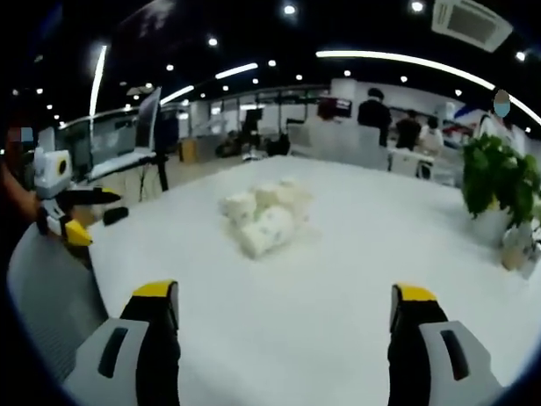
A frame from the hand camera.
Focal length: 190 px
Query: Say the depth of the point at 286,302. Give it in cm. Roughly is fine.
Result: approximately 22 cm
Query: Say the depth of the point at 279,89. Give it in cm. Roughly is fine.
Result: approximately 492 cm
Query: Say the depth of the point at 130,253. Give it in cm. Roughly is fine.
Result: approximately 30 cm
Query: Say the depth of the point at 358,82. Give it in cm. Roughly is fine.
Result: approximately 392 cm
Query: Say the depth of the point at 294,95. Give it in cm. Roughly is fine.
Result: approximately 497 cm
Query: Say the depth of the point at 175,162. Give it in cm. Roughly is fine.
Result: approximately 530 cm
